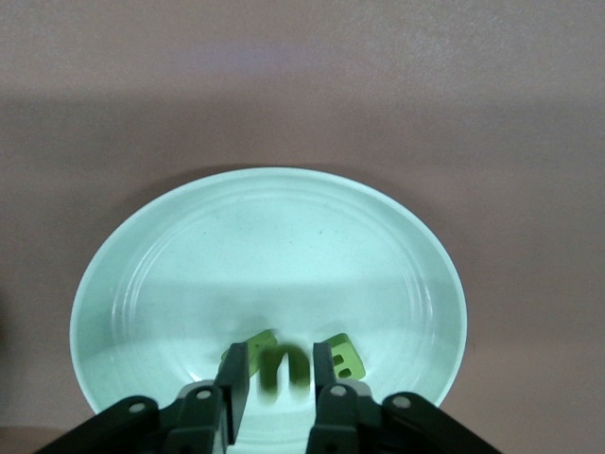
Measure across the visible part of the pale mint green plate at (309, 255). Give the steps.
Real span ~ 18.3 cm
Edges: (78, 291), (460, 283)
Span in the image = sqrt((460 - 78)**2 + (291 - 283)**2) = 382 px
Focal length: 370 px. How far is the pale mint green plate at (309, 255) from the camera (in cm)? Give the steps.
Depth = focal length * real span / span in the image = 370 * 18.3 / 382 = 17.7 cm
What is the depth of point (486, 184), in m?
0.19
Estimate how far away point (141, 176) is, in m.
0.18
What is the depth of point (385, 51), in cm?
16.6
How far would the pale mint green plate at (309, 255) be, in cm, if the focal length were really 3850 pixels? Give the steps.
Depth = focal length * real span / span in the image = 3850 * 18.3 / 382 = 184.4 cm
